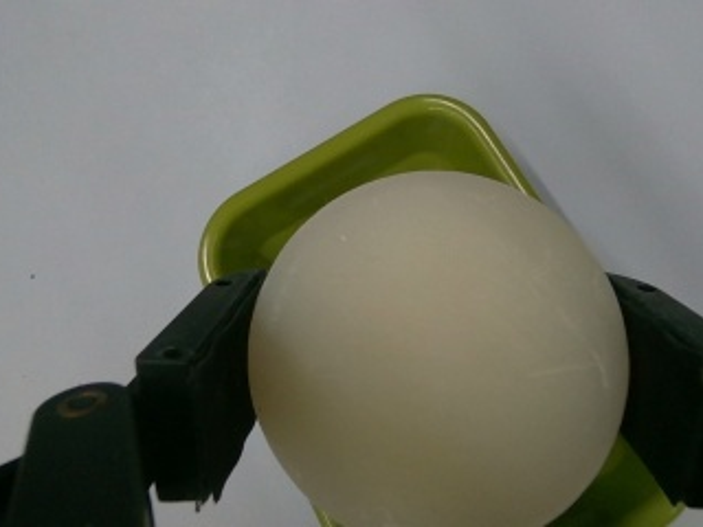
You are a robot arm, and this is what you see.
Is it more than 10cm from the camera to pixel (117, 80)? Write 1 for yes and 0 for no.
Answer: 1
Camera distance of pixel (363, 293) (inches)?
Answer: 3.0in
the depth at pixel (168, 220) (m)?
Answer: 0.182m
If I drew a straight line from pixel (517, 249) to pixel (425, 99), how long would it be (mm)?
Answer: 74mm
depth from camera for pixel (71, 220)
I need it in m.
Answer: 0.189m
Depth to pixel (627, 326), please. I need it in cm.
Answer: 8.0cm
